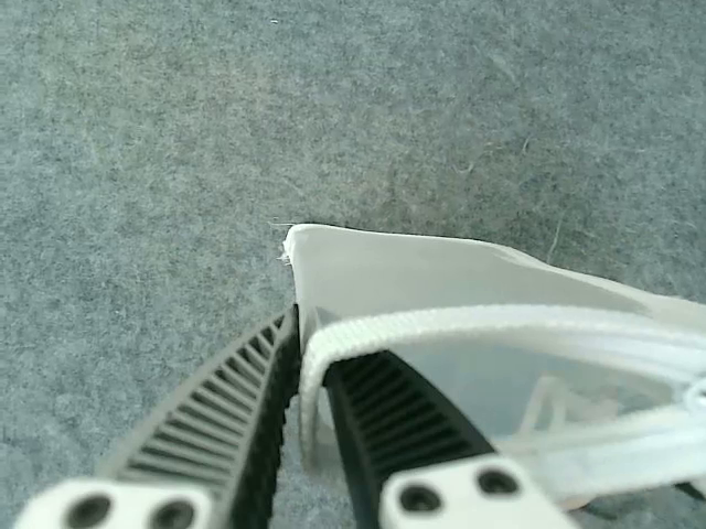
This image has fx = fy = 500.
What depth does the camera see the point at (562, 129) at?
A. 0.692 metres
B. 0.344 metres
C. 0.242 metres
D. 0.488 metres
B

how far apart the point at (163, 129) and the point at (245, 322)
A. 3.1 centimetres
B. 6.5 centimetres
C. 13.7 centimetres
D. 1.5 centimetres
C

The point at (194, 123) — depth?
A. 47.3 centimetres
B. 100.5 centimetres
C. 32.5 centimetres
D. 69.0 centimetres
C

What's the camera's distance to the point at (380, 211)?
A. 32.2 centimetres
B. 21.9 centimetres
A

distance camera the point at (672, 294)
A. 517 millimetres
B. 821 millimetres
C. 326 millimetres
C

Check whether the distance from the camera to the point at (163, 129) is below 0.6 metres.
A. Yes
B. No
A

